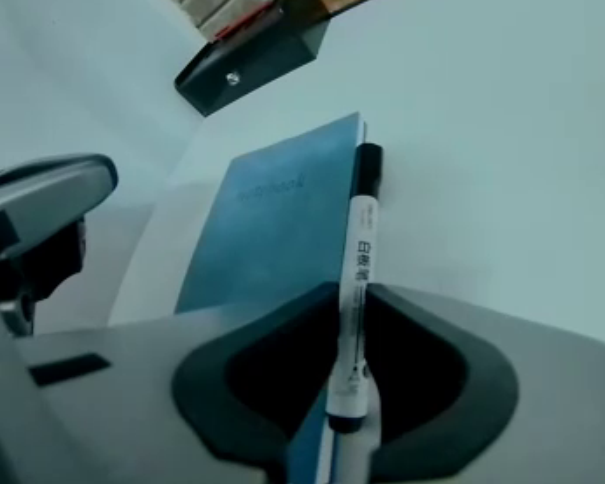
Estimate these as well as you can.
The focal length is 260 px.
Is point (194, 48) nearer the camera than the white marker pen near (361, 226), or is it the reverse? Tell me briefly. The white marker pen near (361, 226) is closest.
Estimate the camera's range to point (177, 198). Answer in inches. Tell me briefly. Maybe 13.2 inches.
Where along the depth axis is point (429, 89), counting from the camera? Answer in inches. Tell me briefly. About 5.8 inches from the camera.
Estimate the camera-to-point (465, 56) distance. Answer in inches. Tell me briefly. Depth: 5.3 inches.
